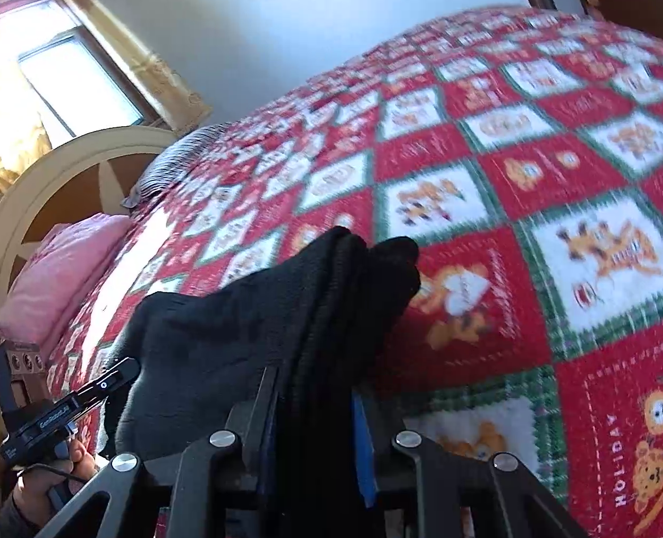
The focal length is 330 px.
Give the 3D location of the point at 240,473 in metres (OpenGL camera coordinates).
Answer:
(-0.020, -0.046, -0.062)

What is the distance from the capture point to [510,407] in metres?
0.109

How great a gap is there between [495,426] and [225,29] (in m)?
2.458

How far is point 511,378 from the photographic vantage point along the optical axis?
0.384 feet

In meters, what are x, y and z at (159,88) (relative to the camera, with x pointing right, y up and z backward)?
(-0.998, 1.103, -1.543)

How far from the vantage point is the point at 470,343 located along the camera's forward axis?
140mm

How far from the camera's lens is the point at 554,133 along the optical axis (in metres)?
0.208

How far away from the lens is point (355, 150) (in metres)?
0.370

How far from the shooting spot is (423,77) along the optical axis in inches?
18.14

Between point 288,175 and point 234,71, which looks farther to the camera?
point 234,71

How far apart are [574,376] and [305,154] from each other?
43.6cm

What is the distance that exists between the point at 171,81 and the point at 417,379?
2082 millimetres

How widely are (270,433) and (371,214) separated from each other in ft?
0.671

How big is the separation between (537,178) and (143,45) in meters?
2.142

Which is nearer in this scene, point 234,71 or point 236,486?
point 236,486

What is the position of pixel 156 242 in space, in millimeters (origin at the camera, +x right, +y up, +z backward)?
(-356, 60, -603)

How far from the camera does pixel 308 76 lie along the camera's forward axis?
1.937 meters

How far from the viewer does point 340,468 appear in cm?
10.2

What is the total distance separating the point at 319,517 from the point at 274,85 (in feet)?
7.828

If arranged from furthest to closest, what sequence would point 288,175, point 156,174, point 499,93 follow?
point 156,174 > point 288,175 > point 499,93

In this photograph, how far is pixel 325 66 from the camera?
1873mm

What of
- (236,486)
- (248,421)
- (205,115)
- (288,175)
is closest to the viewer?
(236,486)

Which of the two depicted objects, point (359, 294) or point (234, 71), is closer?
point (359, 294)
